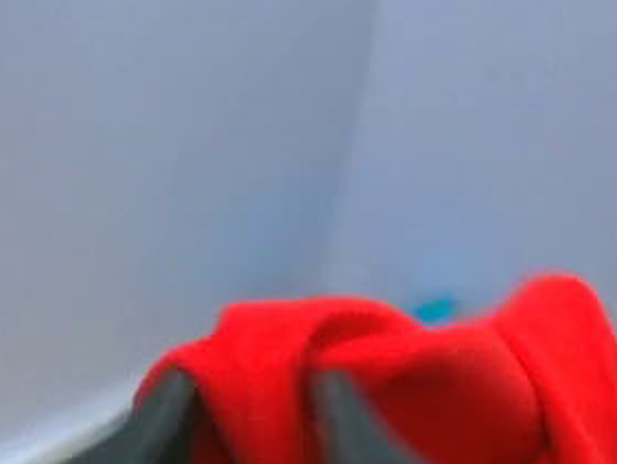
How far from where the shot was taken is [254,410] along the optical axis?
12.3cm

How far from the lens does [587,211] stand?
92.5cm

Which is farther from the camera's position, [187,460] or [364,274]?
[364,274]

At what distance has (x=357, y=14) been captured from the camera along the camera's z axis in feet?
3.21

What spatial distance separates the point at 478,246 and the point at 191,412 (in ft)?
3.06

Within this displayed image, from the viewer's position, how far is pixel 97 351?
893mm

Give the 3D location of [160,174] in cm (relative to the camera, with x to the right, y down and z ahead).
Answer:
(-14.7, -5.7, 85.4)

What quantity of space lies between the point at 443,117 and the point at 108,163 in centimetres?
41.0

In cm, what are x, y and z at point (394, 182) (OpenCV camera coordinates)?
(10.8, -6.1, 108.3)

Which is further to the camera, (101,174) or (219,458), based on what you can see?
(101,174)

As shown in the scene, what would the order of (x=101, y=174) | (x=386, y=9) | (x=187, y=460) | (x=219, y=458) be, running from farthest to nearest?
(x=386, y=9) → (x=101, y=174) → (x=219, y=458) → (x=187, y=460)

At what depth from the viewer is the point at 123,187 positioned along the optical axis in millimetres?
823

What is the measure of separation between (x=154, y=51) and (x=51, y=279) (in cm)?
23.3

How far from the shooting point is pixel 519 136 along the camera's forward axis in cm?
95.2

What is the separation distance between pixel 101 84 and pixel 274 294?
0.43 m

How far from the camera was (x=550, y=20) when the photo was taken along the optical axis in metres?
0.90

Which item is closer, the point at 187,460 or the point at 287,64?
the point at 187,460

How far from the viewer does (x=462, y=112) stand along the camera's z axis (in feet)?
3.25

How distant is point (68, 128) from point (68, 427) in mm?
342

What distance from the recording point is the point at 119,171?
0.81 meters

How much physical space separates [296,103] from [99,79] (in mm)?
276

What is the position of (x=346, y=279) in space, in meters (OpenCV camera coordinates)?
(0.052, 0.065, 1.181)

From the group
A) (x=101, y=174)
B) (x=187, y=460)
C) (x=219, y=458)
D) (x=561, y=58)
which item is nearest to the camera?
(x=187, y=460)
